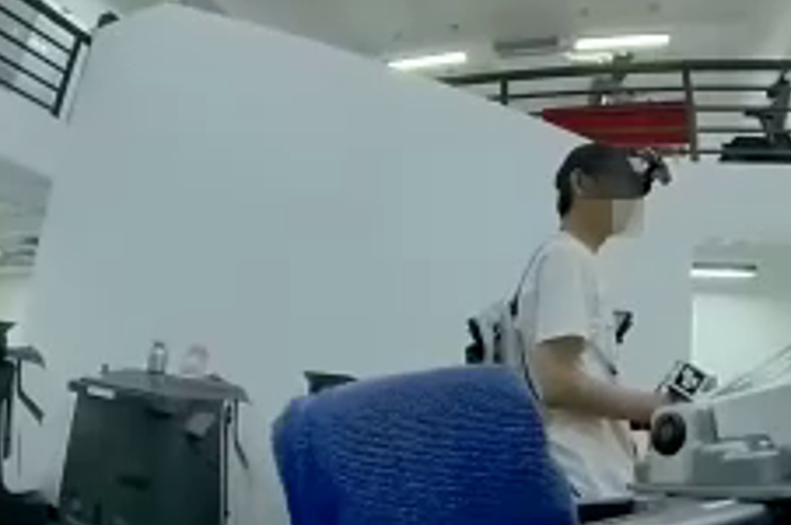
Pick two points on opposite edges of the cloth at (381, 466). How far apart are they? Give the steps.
Real span ≈ 8.1 cm
Opposite edges: (281, 480), (549, 444)
Apparent span = √((549 - 281)² + (480 - 444)²) = 270 px
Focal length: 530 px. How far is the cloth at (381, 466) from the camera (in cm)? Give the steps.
Depth = focal length · real span / apparent span = 530 · 8.1 / 270 = 15.9 cm
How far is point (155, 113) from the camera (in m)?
3.27
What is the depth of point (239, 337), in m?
2.59
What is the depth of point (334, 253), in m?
2.46
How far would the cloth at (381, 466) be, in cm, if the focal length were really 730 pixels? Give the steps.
Depth = focal length · real span / apparent span = 730 · 8.1 / 270 = 21.9 cm
